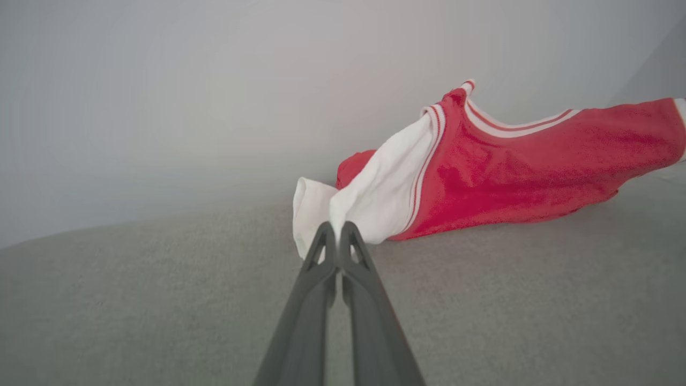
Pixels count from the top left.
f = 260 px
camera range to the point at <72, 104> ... 0.281m
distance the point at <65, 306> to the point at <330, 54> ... 0.330m
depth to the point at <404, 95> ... 0.368m
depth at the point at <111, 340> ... 0.169m
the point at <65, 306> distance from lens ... 0.181m
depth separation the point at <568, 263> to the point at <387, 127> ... 0.180m
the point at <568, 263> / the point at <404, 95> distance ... 0.266m
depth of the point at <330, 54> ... 0.303m
